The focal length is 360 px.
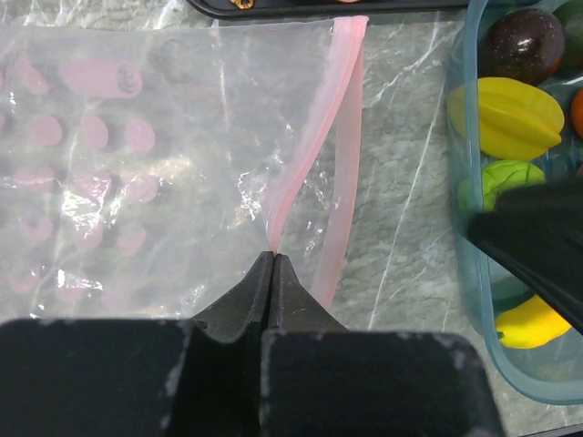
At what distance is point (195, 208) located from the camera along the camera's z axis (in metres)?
0.303

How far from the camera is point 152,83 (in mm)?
290

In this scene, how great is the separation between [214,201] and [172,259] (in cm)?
6.1

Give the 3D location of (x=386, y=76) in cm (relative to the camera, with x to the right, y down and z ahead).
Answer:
(8.8, -13.1, 32.3)

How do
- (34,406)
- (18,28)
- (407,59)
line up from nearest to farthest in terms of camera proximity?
(34,406), (18,28), (407,59)

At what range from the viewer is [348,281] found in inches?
13.01

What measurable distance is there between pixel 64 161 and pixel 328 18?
9.96 inches

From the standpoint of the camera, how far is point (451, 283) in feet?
1.143

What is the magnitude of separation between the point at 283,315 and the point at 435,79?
32.3 cm

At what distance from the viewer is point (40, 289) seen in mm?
286

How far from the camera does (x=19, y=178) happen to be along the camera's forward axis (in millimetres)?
278

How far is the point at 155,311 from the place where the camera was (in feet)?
0.994

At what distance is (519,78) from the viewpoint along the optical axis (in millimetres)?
295

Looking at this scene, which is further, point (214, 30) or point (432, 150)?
point (432, 150)

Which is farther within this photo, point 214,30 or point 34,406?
point 214,30

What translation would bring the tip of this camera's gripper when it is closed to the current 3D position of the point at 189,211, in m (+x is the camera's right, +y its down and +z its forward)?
(-0.080, -0.025, 0.153)

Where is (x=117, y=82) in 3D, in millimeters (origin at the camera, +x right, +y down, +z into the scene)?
(-140, -112, 286)

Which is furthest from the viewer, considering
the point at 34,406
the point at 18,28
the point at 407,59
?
the point at 407,59

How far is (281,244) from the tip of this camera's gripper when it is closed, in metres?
0.168

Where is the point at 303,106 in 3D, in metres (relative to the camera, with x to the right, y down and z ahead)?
(0.012, -0.101, 0.313)

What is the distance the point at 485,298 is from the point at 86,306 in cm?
32.0

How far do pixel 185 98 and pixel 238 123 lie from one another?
0.047 meters

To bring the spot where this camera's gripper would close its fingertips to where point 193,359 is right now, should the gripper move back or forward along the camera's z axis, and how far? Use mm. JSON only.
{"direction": "back", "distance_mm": 110}

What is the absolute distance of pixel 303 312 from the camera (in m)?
0.086

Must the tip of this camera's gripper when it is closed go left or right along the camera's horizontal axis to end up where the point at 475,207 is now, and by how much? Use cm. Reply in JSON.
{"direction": "right", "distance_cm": 14.4}

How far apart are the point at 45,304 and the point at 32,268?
3.1 centimetres
